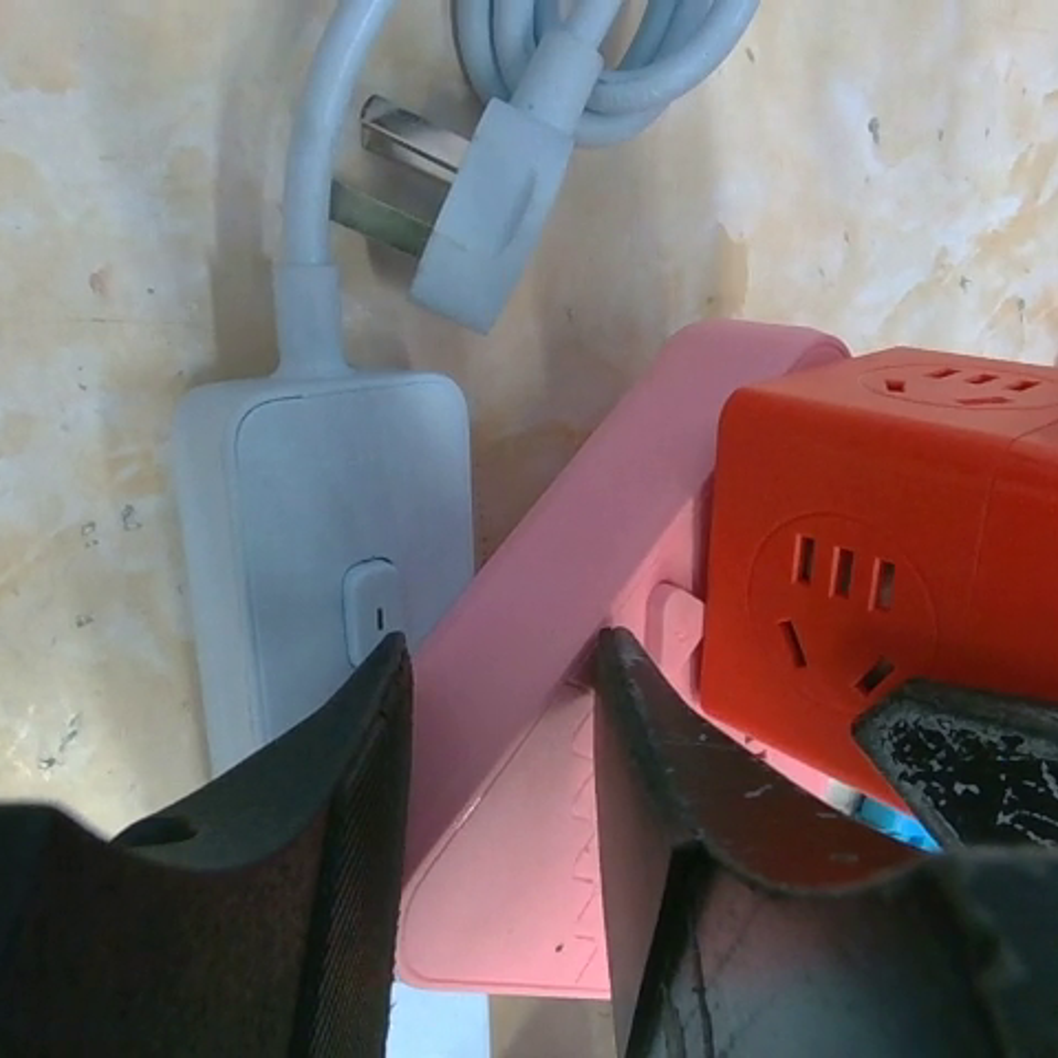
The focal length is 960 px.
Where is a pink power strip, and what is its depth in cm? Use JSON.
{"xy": [596, 567], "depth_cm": 14.9}
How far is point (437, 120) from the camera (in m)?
0.172
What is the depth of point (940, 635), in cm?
12.9
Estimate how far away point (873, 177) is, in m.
0.234
